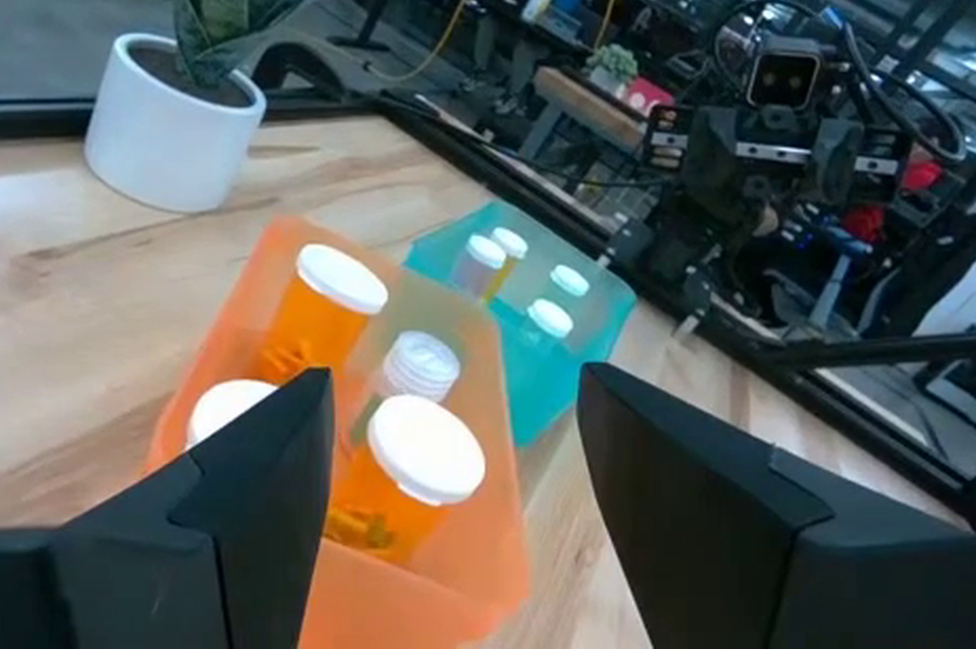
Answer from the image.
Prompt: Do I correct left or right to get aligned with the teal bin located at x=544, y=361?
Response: right

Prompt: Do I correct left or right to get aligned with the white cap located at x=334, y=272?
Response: left

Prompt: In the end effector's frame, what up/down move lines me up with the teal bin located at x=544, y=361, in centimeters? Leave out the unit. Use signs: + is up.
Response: -12.5

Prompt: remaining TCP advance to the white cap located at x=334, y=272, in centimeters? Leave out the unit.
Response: 17.7

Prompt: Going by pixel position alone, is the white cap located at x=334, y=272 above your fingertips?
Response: yes

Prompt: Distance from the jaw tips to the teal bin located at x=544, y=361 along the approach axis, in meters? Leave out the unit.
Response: 0.258

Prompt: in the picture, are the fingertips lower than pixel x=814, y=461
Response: no

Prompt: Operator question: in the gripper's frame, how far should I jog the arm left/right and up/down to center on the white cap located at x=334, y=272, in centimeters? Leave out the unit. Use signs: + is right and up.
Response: -3.5, -4.2

